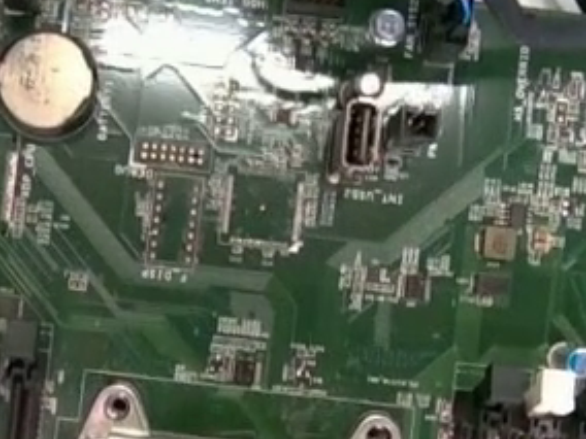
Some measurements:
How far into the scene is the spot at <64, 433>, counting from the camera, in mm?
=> The spot at <64, 433> sits about 164mm away.
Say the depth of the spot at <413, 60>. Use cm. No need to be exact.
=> Somewhere near 19cm.
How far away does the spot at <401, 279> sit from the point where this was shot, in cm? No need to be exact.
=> Around 18cm.
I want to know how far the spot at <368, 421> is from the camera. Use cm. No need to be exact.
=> The depth is 17cm.
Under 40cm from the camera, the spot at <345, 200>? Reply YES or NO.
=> YES
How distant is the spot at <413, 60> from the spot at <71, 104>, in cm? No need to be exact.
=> About 7cm apart.
